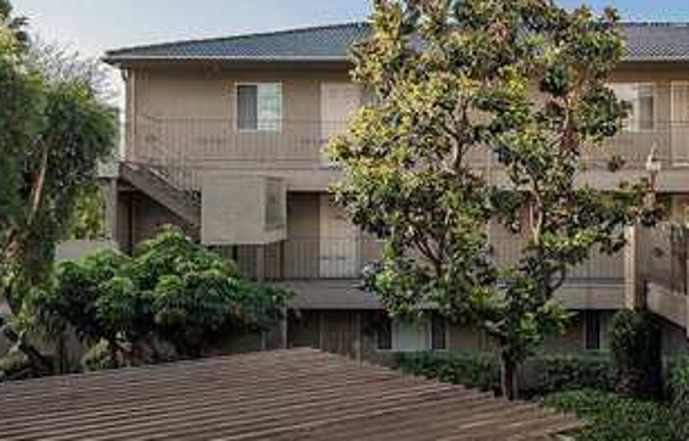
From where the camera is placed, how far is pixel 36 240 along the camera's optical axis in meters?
15.7

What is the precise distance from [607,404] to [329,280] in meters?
8.09

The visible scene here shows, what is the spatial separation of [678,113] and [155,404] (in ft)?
59.7

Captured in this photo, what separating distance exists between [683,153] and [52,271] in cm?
1536

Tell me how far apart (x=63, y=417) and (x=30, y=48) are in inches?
432

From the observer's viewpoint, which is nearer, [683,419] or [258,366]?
[258,366]

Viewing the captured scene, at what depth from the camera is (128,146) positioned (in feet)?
71.0

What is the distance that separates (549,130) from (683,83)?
9.23m

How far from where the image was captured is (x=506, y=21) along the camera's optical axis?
44.8ft

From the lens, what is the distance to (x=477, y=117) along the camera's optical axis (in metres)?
18.6

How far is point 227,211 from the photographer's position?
18.8 m

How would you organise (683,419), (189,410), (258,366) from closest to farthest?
(189,410)
(258,366)
(683,419)

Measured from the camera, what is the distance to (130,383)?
775cm

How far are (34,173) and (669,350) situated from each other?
620 inches

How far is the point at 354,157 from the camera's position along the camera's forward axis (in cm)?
1418

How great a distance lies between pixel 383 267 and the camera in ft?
46.9

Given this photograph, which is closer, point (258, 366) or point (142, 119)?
point (258, 366)

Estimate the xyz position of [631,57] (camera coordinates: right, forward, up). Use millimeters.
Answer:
(7698, 20550, 4379)

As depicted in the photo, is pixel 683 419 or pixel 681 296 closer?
pixel 683 419

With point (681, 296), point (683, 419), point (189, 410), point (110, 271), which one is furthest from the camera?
point (110, 271)

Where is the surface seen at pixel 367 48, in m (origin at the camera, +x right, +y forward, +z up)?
(0.46, 14.59, 3.14)

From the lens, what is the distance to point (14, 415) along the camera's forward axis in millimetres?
6479

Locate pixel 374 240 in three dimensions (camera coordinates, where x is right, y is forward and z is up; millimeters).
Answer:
(845, 21041, -519)
